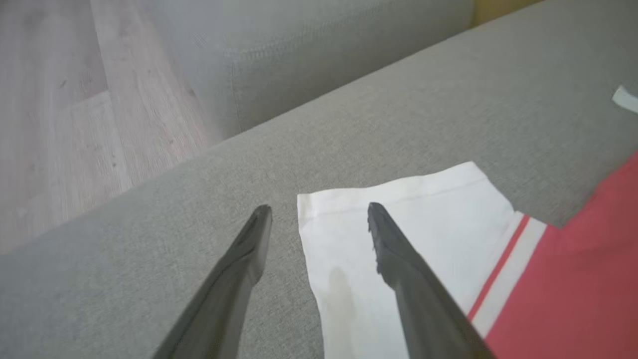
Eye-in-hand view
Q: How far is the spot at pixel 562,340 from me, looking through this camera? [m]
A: 0.119 metres
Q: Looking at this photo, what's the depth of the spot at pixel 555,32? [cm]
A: 27.3 centimetres
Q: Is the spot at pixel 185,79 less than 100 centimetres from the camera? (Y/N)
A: Y
